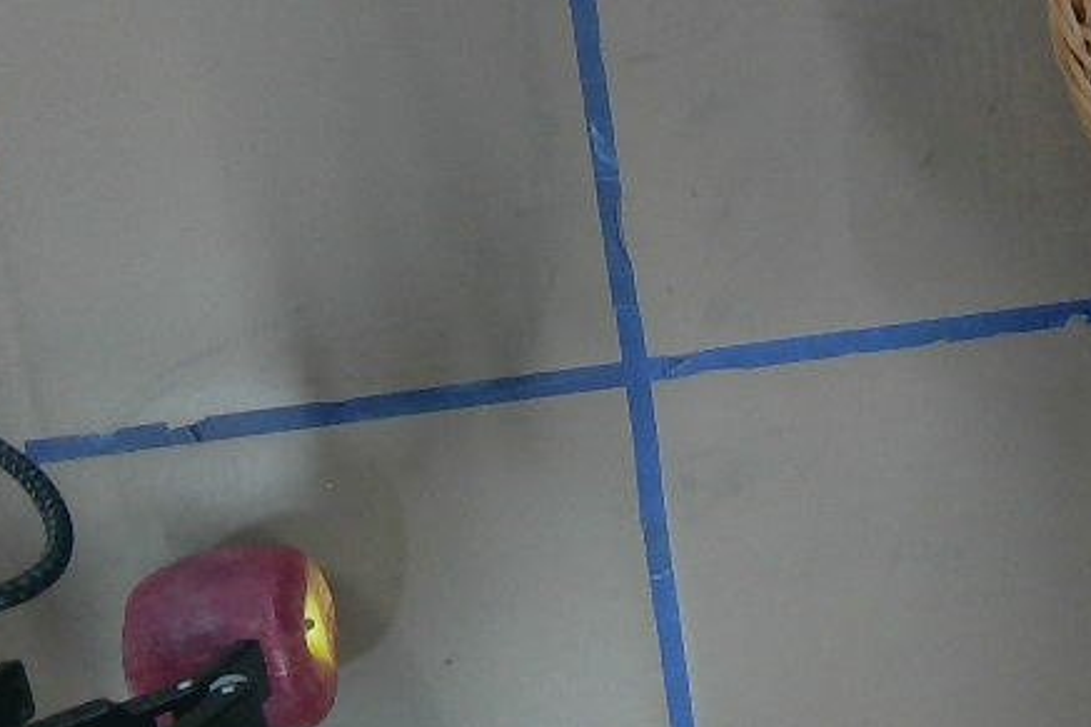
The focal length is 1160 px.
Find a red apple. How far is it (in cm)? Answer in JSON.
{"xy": [213, 600], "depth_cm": 41.5}
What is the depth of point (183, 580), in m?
0.420
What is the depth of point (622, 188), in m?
0.449
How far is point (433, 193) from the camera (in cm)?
45.0
